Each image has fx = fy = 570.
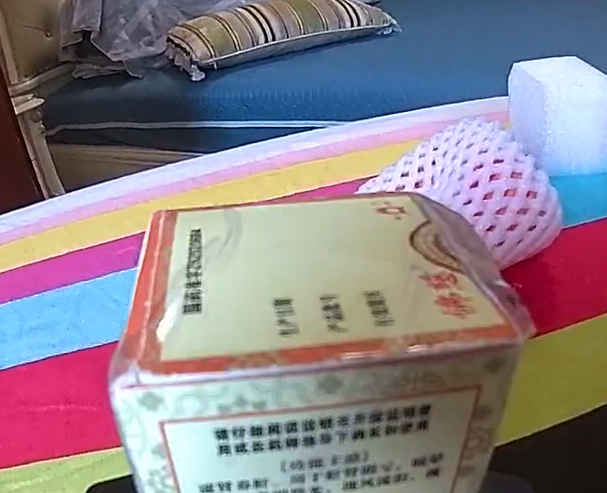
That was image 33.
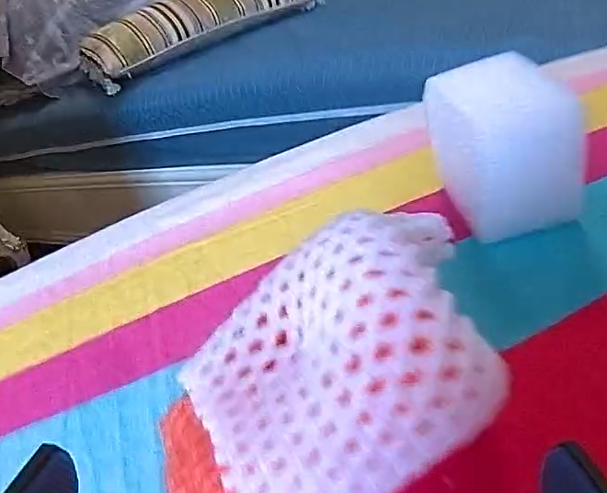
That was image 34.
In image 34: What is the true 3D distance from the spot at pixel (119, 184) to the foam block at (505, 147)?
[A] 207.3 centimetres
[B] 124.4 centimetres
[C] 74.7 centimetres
[B]
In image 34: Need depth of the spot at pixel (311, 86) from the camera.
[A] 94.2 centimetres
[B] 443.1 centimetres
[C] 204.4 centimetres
[A]
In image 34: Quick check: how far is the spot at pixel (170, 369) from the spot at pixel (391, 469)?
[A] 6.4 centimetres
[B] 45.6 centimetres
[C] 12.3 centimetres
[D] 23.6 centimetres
[C]
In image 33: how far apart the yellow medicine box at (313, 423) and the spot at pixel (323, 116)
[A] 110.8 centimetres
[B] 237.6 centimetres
[A]
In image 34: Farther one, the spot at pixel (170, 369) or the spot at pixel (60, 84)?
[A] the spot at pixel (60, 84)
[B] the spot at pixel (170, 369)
[A]
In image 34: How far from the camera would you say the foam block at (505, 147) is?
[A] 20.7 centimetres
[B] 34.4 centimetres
[A]
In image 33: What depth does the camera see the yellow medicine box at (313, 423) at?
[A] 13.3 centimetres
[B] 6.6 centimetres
[B]
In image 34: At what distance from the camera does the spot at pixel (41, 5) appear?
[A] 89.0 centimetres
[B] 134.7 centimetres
[B]
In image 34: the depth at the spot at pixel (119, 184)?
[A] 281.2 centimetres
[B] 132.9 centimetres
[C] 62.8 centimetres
[B]
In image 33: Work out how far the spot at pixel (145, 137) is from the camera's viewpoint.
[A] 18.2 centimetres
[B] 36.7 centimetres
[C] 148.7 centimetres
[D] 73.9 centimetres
[C]
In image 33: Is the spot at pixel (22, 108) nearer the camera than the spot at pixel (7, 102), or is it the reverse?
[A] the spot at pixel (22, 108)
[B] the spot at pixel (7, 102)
[B]
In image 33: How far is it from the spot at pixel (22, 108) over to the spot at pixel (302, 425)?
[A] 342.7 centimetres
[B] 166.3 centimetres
[B]
